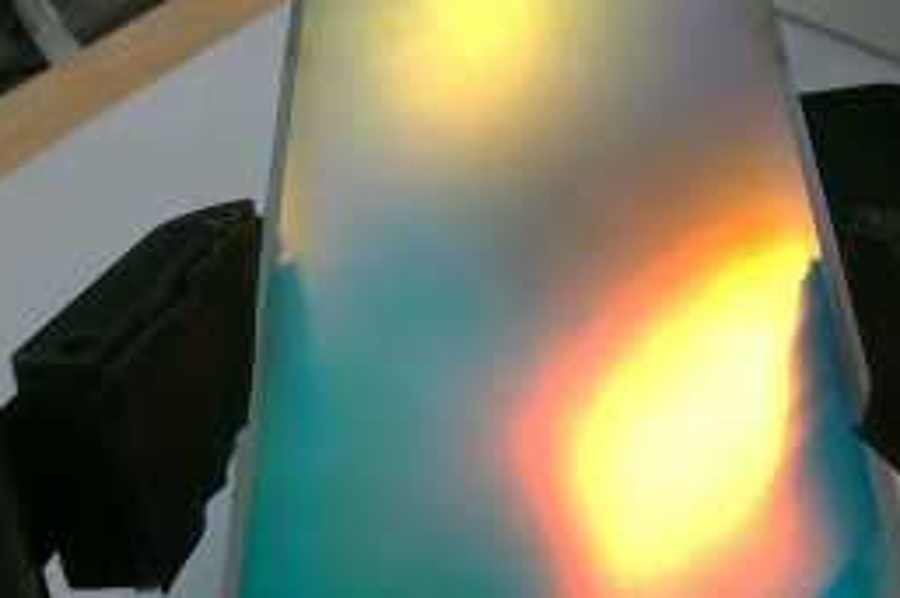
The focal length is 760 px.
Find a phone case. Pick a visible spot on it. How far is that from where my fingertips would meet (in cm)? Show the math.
Where the fingertips would meet: at (544, 275), depth ≈ 11.4 cm
Phone case: at (555, 459), depth ≈ 7.6 cm
Forward = object depth − fingertip depth = 7.6 − 11.4 = -3.8 cm
Right of the fingertips ≈ -0.2 cm
Down from the fingertips ≈ 1.6 cm
Distance = √(forward² + right² + down²) = √((-3.8)² + (-0.2)² + 1.6²) = 4.1 cm
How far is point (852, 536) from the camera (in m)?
0.08
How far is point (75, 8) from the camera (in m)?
1.66
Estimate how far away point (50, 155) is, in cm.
35.4
